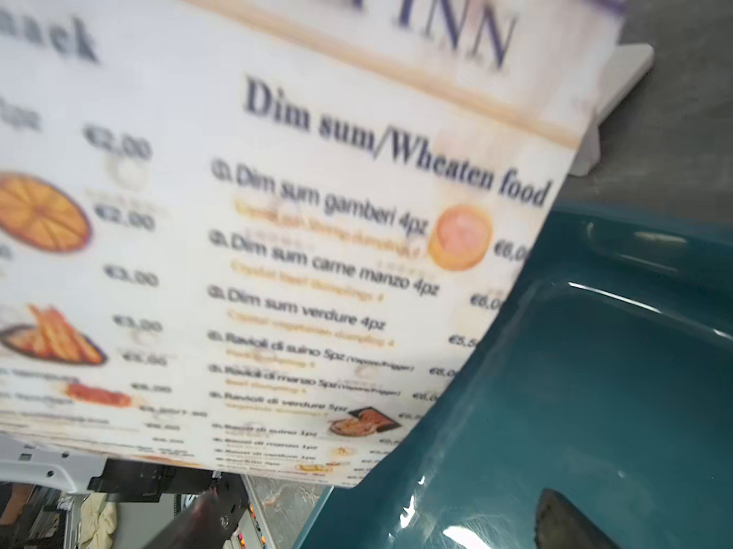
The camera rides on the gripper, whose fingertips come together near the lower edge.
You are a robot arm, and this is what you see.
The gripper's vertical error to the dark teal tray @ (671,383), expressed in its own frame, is 3.6 cm down.
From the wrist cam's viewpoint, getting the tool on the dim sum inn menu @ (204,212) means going up.
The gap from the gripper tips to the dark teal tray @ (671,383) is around 19.7 cm.
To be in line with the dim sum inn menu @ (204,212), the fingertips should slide 3.2 cm left.
